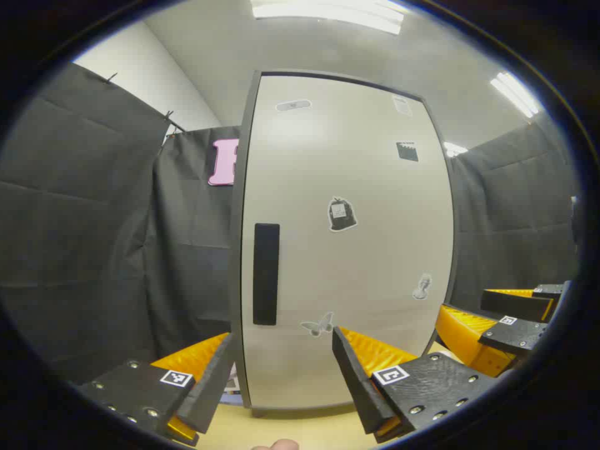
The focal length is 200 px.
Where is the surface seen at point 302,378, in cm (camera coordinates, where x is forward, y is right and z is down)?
(25.8, 1.6, 31.1)

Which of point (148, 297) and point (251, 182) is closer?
point (251, 182)

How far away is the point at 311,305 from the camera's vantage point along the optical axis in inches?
10.43

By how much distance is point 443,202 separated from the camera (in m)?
0.292

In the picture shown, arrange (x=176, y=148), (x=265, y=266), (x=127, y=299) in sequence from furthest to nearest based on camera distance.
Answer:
(x=176, y=148) > (x=127, y=299) > (x=265, y=266)

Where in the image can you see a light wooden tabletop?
(277, 428)

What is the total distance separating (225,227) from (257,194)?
2.323 feet

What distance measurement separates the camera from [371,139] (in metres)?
0.289

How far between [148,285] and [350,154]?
1.052 m

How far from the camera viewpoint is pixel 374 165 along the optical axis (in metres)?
0.285

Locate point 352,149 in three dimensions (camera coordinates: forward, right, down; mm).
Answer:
(285, 85, -132)

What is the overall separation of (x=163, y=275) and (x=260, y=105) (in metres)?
0.929

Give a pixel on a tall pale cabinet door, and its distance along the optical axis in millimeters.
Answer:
(345, 250), 273 millimeters

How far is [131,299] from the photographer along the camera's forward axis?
629mm

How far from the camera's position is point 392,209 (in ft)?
0.924

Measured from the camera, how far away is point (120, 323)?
0.521 m

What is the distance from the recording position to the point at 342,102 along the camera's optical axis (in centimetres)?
29.3

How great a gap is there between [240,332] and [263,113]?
40.3 cm

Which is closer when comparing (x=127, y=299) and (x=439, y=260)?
(x=439, y=260)
